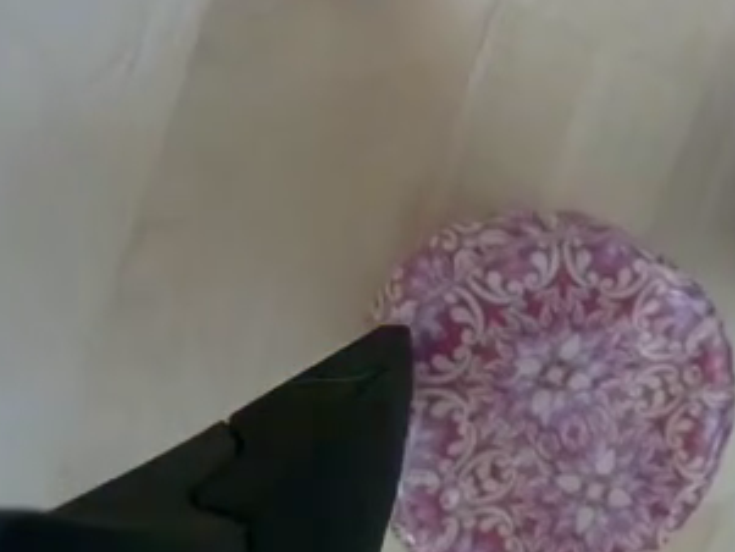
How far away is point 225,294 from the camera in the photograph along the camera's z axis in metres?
0.145

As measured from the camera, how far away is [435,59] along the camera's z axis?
137mm

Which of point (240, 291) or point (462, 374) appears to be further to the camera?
point (240, 291)

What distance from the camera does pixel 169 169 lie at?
0.137 meters

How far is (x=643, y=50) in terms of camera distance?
14.2cm

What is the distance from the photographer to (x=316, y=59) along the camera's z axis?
135 millimetres

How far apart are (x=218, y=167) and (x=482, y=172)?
1.81 inches

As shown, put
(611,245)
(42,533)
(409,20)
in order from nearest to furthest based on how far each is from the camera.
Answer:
(42,533), (611,245), (409,20)

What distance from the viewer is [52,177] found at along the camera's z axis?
0.442ft

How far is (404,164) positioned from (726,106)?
67mm

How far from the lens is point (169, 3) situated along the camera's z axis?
129 millimetres

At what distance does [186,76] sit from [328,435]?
78 mm

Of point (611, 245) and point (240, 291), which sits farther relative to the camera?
point (240, 291)

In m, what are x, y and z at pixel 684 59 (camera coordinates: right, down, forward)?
(0.061, -0.042, 0.144)

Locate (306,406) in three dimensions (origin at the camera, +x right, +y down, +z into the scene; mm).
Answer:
(-6, 13, 82)

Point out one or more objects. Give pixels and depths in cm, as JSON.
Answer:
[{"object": "pink patterned tin", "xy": [557, 396], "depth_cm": 11.4}]

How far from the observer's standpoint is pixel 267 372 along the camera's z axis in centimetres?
15.0

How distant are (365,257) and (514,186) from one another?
0.031 meters
